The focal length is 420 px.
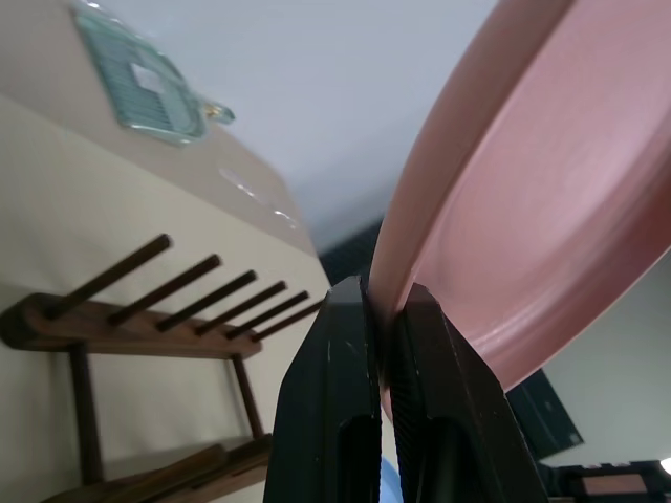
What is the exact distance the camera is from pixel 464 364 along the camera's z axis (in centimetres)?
6.8

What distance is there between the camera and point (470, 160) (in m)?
0.063

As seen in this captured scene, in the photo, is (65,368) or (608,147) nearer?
(608,147)

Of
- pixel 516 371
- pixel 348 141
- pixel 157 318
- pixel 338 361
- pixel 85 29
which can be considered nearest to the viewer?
pixel 338 361

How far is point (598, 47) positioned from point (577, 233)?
9.1cm

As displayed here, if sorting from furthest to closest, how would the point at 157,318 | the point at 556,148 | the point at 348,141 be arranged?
the point at 348,141 > the point at 157,318 > the point at 556,148

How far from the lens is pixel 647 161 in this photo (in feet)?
0.568

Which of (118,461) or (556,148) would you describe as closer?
(556,148)

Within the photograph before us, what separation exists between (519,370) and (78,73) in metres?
0.433

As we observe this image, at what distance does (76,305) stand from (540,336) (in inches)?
9.00

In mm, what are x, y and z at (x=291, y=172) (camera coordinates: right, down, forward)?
(-91, -172, 840)

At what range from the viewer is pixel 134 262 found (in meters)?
0.196

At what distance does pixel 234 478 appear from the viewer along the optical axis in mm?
259

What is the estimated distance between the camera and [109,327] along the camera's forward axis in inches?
9.28

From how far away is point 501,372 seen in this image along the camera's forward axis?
18.4cm

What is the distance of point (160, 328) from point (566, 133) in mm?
251

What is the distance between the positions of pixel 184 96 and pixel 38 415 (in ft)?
1.353

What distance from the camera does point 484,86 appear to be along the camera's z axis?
64mm

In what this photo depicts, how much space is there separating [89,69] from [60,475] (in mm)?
371

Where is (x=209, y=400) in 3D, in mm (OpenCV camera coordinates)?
(-94, 106, 304)

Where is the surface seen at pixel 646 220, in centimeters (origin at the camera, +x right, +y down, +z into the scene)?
(14.0, -1.7, 18.5)

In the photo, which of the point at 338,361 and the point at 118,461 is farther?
the point at 118,461

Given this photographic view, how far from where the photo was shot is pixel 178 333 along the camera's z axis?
287mm
